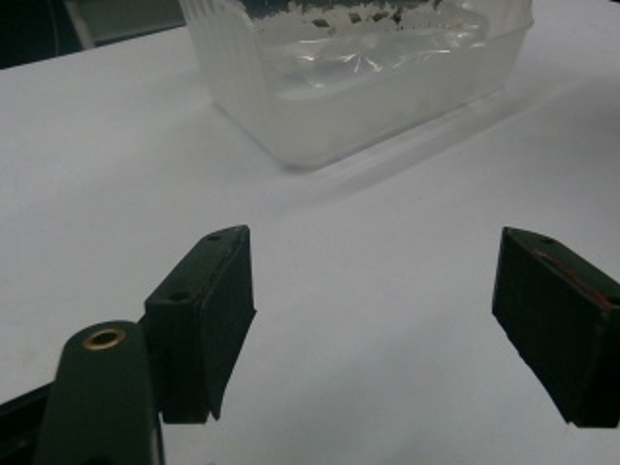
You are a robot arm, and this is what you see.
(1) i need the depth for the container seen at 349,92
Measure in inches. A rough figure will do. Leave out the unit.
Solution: 9
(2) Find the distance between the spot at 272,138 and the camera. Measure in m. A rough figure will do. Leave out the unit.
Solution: 0.25
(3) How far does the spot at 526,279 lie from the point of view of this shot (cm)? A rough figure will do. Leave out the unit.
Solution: 9
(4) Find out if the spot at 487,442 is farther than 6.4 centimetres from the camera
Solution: yes
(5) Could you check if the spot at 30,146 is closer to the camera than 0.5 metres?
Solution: yes
